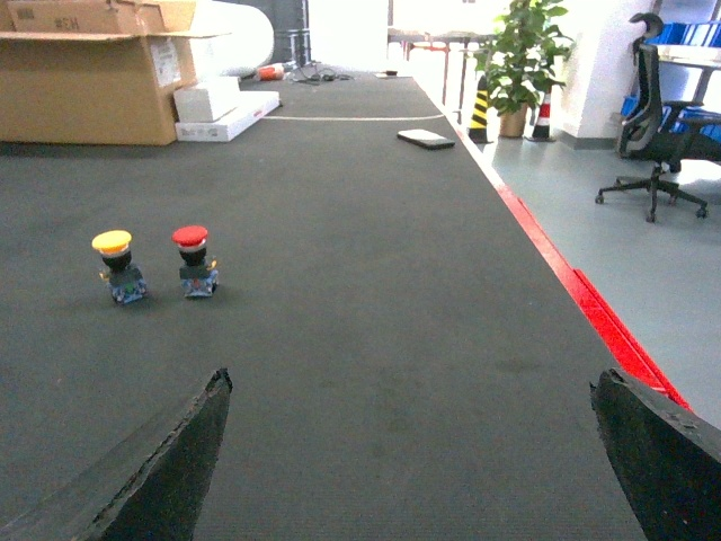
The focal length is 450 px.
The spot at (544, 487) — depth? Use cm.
32.2

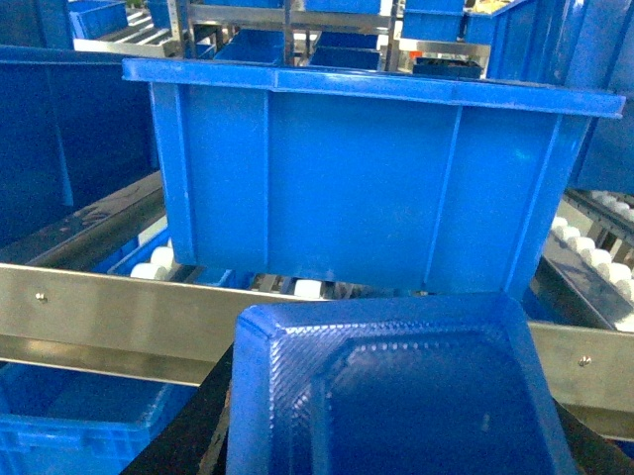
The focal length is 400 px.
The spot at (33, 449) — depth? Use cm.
65.9

